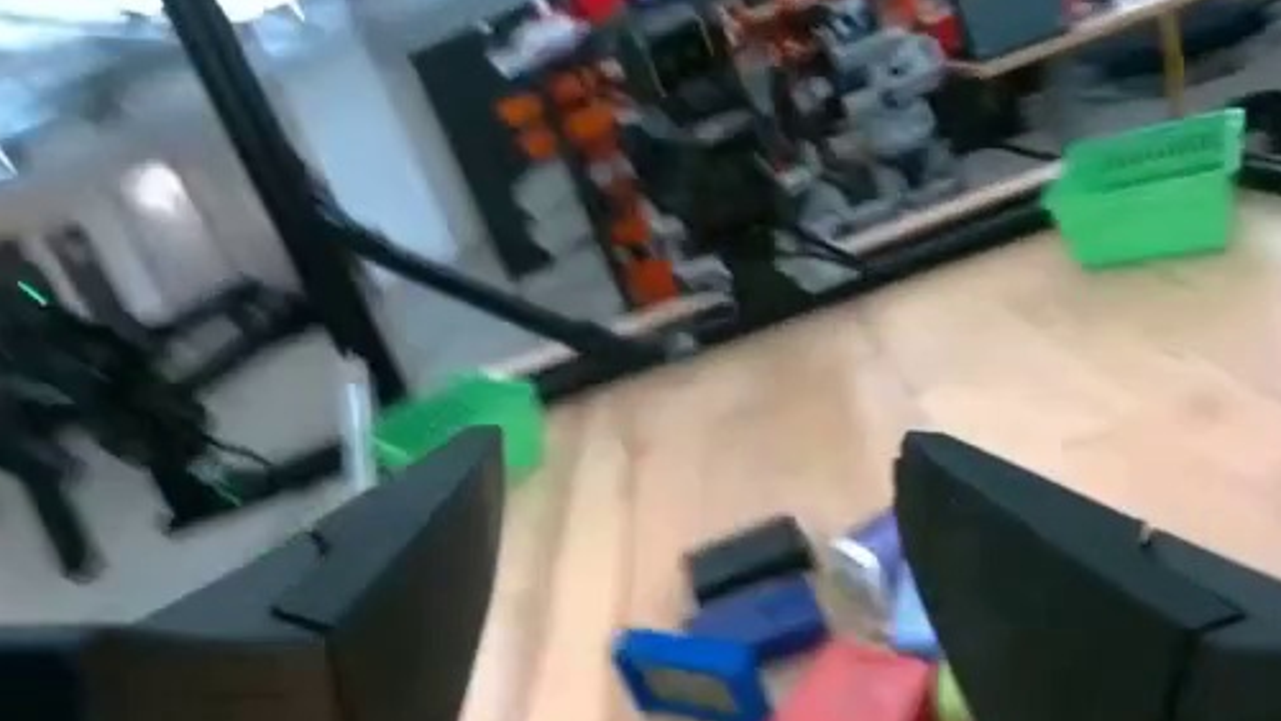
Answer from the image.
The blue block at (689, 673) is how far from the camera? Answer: Its depth is about 32.8 cm.
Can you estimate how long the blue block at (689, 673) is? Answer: Estimated 6.3 cm.
